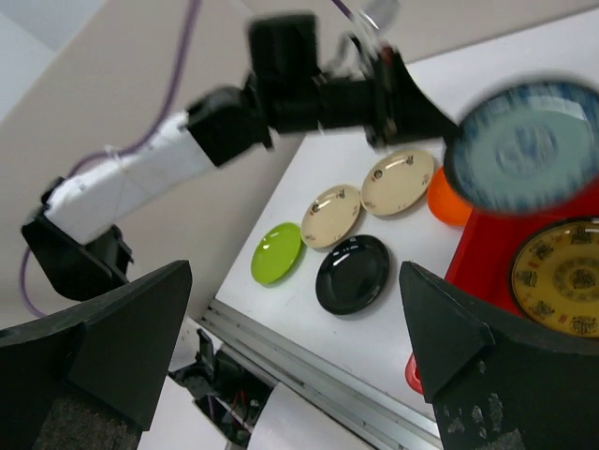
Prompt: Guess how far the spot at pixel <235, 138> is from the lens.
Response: roughly 37.1 cm

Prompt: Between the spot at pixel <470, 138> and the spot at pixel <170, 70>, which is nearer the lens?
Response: the spot at pixel <470, 138>

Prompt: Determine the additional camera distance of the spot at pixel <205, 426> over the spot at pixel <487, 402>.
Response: roughly 60.6 cm

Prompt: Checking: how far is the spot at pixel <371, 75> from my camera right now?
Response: roughly 37.6 cm

